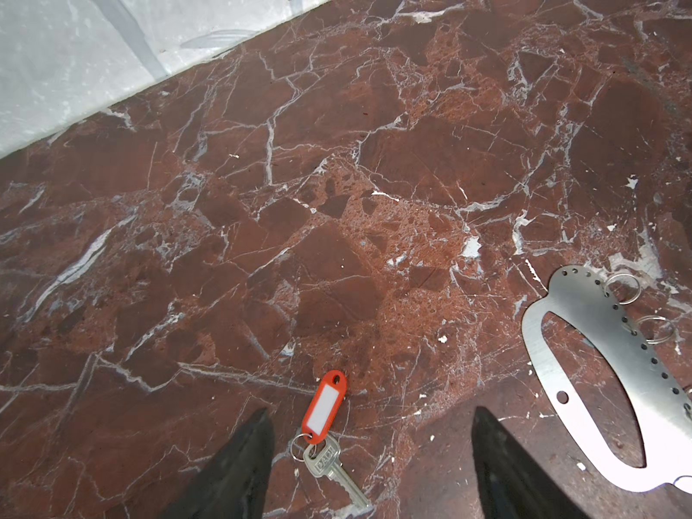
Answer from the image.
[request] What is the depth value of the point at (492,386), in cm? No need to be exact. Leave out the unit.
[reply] 21
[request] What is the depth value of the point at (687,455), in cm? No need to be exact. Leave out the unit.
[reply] 17
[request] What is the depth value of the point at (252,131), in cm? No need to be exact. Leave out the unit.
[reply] 33
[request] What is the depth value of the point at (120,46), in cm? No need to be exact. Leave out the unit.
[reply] 38
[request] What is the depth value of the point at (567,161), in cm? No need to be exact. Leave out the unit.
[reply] 26
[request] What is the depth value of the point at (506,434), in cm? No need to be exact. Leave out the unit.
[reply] 7
